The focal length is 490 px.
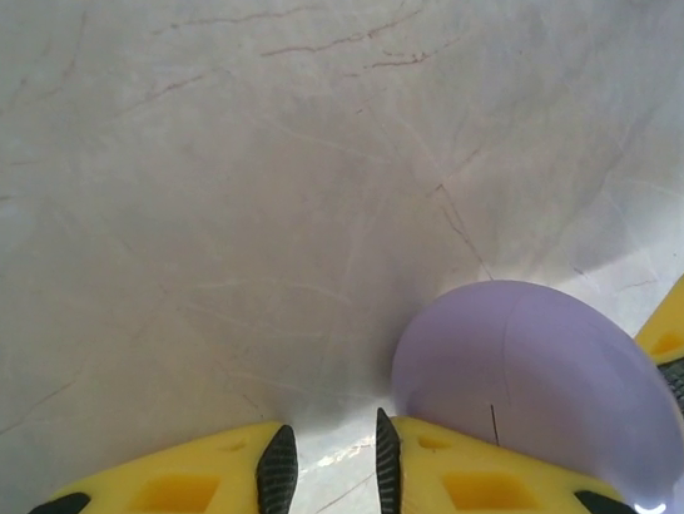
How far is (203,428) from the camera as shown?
3.18 inches

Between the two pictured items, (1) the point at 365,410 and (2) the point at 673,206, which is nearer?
(1) the point at 365,410

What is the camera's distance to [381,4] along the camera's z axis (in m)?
0.075

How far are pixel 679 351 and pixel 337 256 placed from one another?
59 millimetres

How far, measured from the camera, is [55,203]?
0.059m

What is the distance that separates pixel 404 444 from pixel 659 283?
0.128 metres

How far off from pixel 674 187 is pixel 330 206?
120mm

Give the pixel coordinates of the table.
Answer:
[246, 142]

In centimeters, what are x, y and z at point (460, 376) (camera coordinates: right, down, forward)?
(2.3, 2.3, 9.7)

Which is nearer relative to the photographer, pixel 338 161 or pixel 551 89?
pixel 338 161

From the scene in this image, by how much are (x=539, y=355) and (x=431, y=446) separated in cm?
2.9

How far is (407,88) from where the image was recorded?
8.3 centimetres

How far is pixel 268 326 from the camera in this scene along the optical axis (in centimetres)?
8.2

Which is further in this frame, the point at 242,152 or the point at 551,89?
the point at 551,89

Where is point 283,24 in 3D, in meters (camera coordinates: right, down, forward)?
(-0.008, -0.032, 0.068)

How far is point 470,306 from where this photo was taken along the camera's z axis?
97mm

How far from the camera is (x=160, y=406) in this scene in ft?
0.247

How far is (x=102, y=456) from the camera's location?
7.2 cm
